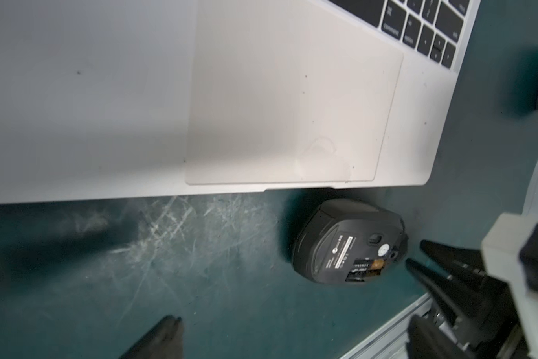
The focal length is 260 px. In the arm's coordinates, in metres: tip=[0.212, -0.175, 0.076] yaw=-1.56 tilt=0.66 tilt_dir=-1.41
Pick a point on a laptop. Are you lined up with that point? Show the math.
Laptop: pixel (117, 76)
Where the gripper would land if lowered vertically: (222, 245)
Offset right in the picture: about -0.031 m
Offset up in the picture: about 0.081 m
Picture right, in the arm's axes = (cos(yaw), sin(yaw)) = (cos(-1.56), sin(-1.56)) = (0.011, -1.000)
Picture up, in the arm's axes = (-sin(yaw), cos(yaw)) = (1.000, 0.011)
Move = offset right * picture right + offset up * picture up = -0.031 * (0.011, -1.000) + 0.081 * (1.000, 0.011) = (0.081, 0.032) m
New position = tip + move = (0.212, -0.175) + (0.081, 0.032) = (0.293, -0.143) m
Distance to move = sqrt(0.081^2 + 0.032^2) = 0.087 m
Lined up (within 0.02 m)? 0.087 >= 0.02, so no
